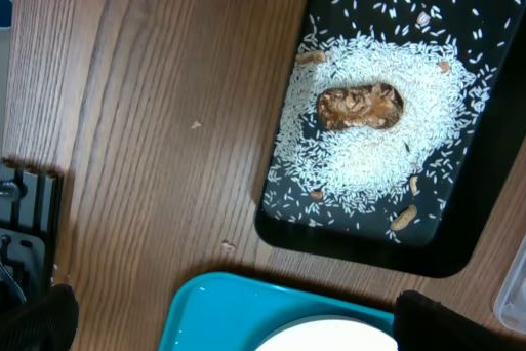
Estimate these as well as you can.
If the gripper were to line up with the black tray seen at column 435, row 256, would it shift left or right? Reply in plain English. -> Measured against the claw, the black tray seen at column 435, row 256 lies right.
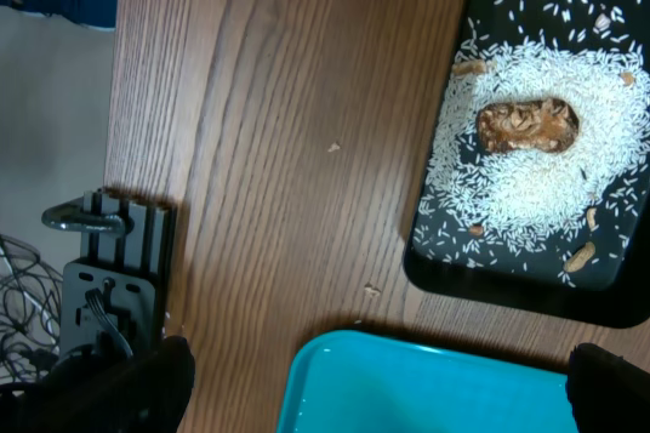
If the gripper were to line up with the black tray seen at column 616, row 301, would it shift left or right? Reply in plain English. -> Measured against the claw, the black tray seen at column 616, row 301 lies right.
